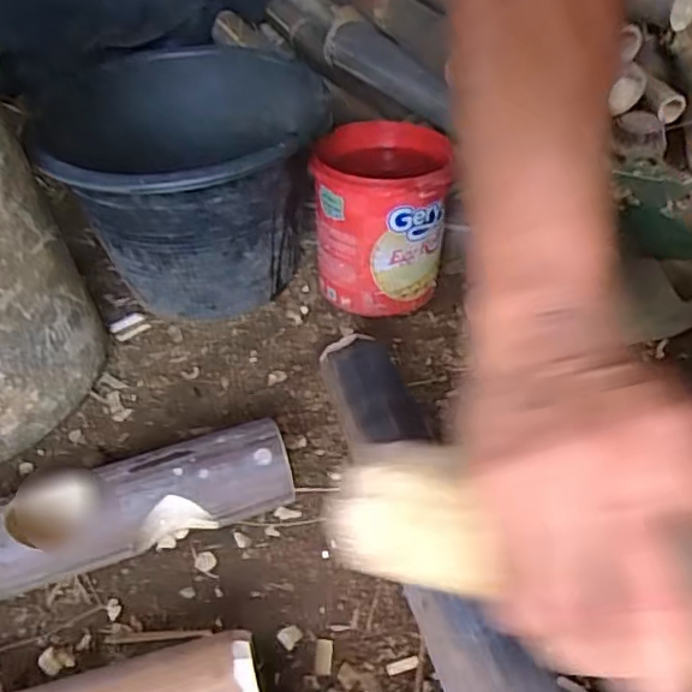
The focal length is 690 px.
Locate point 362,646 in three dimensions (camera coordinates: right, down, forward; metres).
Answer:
(0.011, 0.206, 0.471)

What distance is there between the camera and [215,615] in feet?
1.589

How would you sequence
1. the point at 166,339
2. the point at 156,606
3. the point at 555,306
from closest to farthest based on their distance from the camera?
the point at 555,306 < the point at 156,606 < the point at 166,339

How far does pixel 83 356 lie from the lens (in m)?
0.633

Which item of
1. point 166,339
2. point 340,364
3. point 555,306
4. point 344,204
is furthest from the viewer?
point 166,339

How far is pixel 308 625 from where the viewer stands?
48.2cm

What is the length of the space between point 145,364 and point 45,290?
13.8 centimetres

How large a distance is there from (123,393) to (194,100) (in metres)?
0.336

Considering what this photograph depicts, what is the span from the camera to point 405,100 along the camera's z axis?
94.4 cm

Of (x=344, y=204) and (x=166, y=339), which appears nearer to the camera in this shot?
(x=344, y=204)

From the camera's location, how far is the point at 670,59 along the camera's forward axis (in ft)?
3.228

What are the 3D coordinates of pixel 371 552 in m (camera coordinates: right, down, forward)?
(0.011, 0.091, 0.304)

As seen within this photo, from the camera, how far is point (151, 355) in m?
0.690

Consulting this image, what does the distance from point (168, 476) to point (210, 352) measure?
0.221 m

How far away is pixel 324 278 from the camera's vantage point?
72.7 cm

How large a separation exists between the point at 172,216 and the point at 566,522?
47.4 cm

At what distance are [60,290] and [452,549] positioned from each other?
0.450 meters

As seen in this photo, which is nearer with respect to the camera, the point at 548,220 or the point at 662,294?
the point at 548,220

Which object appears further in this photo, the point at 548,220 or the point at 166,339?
the point at 166,339

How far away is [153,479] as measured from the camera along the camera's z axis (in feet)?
1.599

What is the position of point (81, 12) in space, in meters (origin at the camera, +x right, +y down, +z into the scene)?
(-0.419, -0.527, 1.087)

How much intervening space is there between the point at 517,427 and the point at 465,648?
0.193 metres

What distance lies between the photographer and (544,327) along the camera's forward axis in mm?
259
